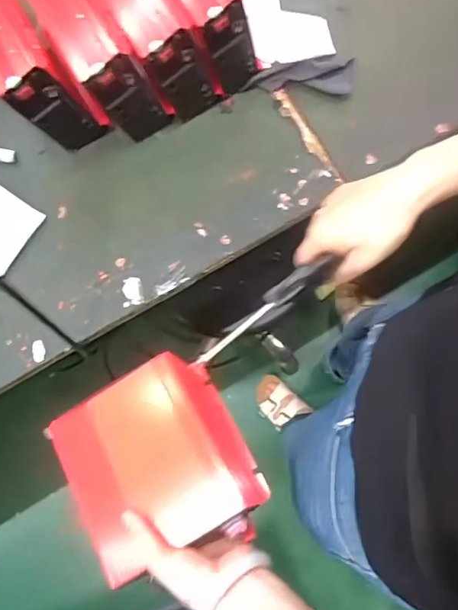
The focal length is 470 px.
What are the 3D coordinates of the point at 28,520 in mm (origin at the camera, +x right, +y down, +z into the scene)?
(-523, 565, 1203)

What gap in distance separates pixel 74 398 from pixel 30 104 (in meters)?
0.85

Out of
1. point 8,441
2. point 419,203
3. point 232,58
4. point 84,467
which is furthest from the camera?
point 8,441

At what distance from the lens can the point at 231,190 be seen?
622 mm

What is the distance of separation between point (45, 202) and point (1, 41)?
0.18 m

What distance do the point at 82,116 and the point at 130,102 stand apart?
6.9 centimetres

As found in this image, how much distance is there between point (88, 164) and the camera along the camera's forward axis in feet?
2.08

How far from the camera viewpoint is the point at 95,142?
64.0cm

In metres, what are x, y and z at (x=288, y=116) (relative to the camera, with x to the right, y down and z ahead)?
(0.079, -0.249, 0.640)

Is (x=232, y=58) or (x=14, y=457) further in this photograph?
(x=14, y=457)

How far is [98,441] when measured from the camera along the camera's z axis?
452 mm

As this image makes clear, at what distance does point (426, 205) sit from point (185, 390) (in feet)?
0.92

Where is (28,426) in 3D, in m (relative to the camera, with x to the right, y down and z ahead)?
(-0.495, 0.303, 1.153)

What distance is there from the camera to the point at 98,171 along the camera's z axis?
2.078 feet

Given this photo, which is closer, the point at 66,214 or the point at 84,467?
the point at 84,467

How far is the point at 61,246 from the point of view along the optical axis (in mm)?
598

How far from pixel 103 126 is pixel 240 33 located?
203 millimetres

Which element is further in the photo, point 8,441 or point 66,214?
point 8,441

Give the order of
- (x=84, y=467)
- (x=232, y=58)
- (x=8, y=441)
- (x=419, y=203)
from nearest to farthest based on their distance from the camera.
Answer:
(x=419, y=203), (x=84, y=467), (x=232, y=58), (x=8, y=441)

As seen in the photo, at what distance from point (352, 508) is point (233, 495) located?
12.2cm

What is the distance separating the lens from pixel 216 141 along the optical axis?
63.7cm

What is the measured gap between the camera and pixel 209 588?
0.36 m

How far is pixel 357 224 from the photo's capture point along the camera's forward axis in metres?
0.41
